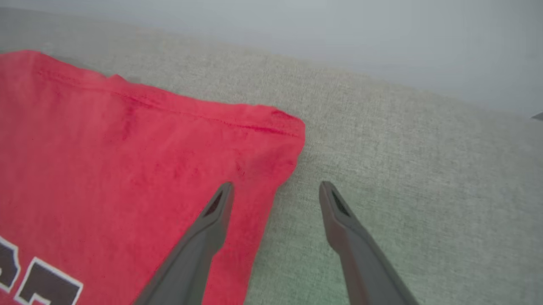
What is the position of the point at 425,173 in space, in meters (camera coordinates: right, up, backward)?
(0.129, -0.018, -0.173)

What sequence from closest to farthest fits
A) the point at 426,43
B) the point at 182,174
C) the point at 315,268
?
the point at 315,268
the point at 182,174
the point at 426,43

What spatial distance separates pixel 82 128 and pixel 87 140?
0.010 metres

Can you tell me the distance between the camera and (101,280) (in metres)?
0.143

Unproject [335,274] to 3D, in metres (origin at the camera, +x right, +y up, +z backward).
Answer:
(0.046, -0.087, -0.146)

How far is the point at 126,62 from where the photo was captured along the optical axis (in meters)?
0.210

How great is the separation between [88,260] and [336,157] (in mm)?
205

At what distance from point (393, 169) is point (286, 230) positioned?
0.335 ft

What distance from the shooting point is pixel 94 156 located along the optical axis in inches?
7.10

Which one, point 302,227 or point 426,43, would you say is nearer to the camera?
point 302,227

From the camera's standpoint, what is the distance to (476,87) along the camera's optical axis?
300mm

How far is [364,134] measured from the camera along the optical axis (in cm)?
18.3

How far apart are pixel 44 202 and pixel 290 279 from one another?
0.669 feet

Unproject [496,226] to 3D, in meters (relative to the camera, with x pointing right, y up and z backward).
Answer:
(0.181, -0.060, -0.158)

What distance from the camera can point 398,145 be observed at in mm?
179

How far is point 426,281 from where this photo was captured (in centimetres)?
14.5

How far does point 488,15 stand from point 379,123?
19.9 cm

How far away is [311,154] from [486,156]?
154 mm

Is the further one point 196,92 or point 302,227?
point 196,92

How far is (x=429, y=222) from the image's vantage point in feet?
0.522

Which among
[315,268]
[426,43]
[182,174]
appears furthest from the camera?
[426,43]

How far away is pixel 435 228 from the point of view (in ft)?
0.516
